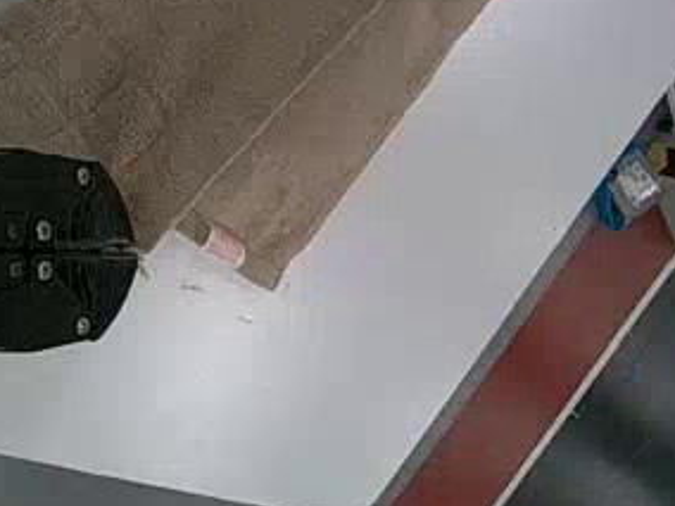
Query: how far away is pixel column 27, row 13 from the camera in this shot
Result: 8.6 inches.
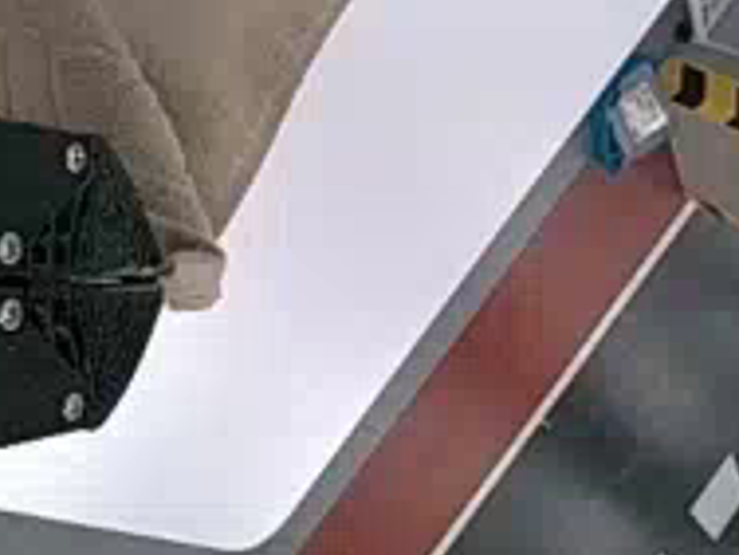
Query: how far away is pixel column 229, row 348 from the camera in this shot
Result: 22.0 inches.
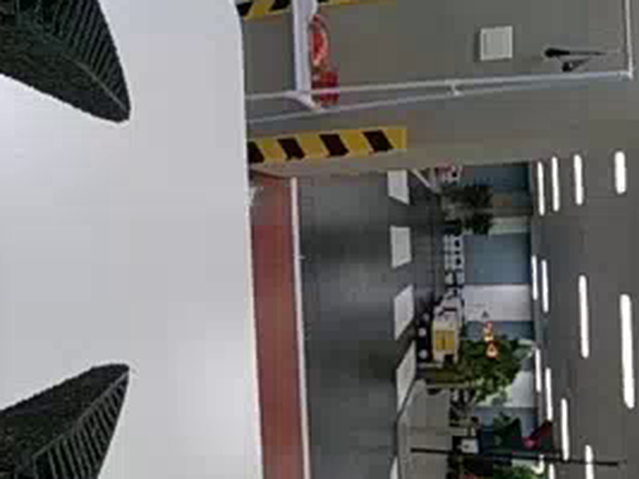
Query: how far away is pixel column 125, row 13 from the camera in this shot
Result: 16.7 inches.
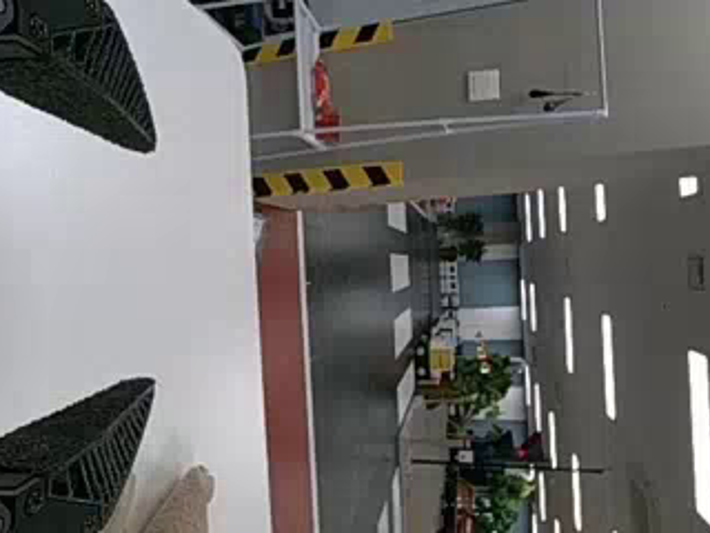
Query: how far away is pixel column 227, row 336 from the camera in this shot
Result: 21.1 inches.
